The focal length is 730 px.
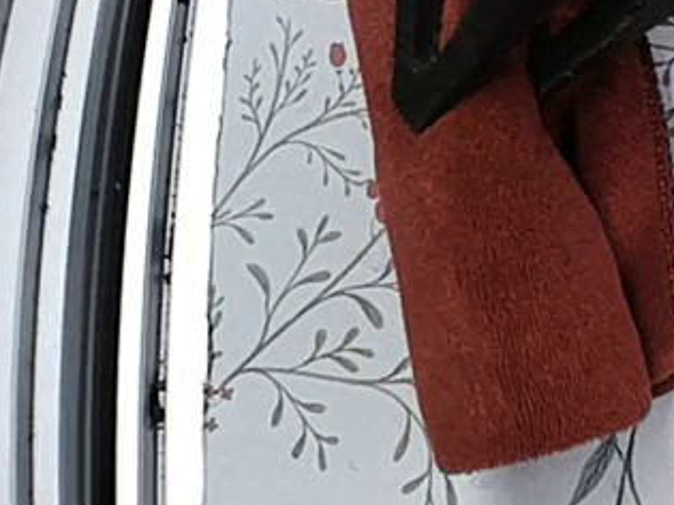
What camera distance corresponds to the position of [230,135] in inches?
8.85

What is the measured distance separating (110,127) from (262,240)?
7.9 centimetres

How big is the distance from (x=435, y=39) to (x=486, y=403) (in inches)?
3.39

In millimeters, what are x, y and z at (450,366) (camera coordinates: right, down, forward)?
(25, 26, 161)

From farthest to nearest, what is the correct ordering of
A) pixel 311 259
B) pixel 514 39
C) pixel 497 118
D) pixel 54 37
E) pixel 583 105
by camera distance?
1. pixel 54 37
2. pixel 311 259
3. pixel 583 105
4. pixel 497 118
5. pixel 514 39

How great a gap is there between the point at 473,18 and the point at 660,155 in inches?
3.05

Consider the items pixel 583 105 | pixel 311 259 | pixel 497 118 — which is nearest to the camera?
pixel 497 118

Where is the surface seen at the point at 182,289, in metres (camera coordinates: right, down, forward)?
(-0.049, 0.012, 0.231)

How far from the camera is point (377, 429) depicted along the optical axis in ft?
0.679

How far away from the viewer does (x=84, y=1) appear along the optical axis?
241 mm

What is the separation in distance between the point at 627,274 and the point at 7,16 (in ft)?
0.763

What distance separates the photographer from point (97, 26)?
9.45 inches

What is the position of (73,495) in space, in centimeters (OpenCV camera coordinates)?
(-8.8, 8.0, 22.3)

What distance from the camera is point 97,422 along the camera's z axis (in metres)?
0.238

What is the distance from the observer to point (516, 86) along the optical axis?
0.560 ft

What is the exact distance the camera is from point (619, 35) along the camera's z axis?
0.154m

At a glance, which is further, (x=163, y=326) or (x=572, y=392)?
(x=163, y=326)

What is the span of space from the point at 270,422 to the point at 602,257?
106 mm

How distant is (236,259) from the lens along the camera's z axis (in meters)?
0.220

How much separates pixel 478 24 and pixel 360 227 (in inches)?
3.26

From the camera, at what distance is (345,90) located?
222 mm

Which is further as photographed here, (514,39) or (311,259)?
(311,259)

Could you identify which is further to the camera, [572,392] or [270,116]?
[270,116]
